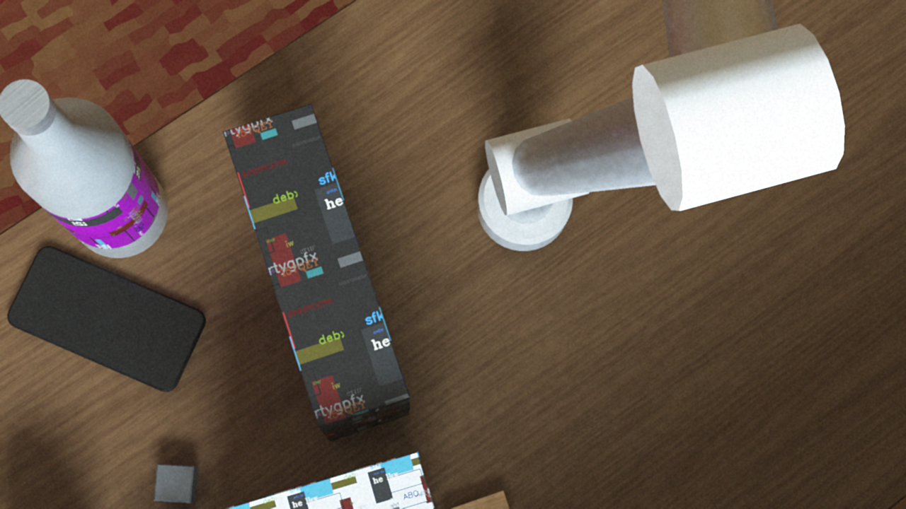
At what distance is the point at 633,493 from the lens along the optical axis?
1.15 metres

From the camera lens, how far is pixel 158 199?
3.719 ft

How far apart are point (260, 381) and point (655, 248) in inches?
12.91

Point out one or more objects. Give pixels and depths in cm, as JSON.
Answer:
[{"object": "bottle", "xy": [83, 170], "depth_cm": 96.5}, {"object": "box", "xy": [318, 273], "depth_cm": 101.2}]

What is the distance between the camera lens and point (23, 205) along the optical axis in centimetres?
186.9

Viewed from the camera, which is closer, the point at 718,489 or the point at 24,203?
the point at 718,489

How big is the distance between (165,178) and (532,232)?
29.5cm

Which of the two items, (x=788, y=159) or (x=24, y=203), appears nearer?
(x=788, y=159)

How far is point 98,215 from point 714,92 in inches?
23.86

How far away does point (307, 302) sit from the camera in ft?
3.31

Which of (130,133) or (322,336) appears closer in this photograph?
(322,336)

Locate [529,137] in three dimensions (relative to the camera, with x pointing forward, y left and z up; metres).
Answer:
(1.040, -0.053, 0.082)

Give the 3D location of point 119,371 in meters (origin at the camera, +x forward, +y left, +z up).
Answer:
(1.148, 0.256, -0.090)

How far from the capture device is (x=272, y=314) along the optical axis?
116.7 centimetres

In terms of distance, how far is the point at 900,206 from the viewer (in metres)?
1.20

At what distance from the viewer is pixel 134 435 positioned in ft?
3.76

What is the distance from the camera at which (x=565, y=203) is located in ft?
3.79

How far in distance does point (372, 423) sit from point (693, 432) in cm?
25.1
